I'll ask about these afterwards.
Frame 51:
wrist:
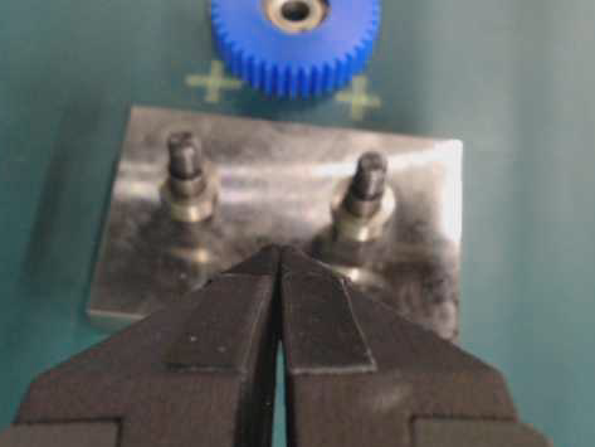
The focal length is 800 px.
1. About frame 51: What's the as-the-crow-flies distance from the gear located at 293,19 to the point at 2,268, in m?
0.178
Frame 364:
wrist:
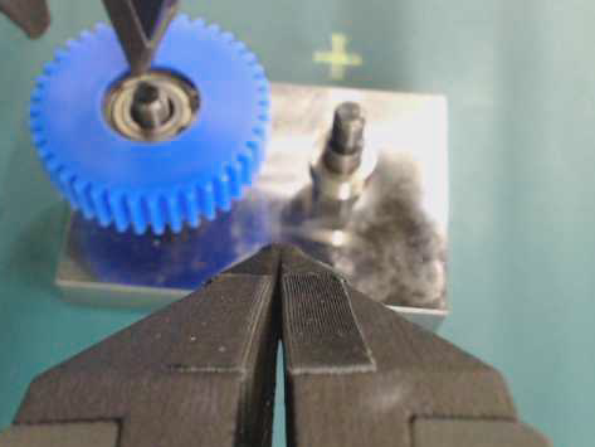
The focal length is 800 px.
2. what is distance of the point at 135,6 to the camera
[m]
0.232
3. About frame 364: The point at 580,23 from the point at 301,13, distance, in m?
0.132
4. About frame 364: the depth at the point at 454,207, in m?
0.335
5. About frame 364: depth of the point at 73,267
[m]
0.296
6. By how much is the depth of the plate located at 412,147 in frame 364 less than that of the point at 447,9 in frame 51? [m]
0.081
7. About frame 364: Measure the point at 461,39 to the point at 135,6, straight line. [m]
0.188
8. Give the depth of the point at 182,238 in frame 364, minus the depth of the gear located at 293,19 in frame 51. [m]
-0.085
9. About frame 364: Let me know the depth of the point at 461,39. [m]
0.372
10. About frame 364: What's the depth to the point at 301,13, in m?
0.375
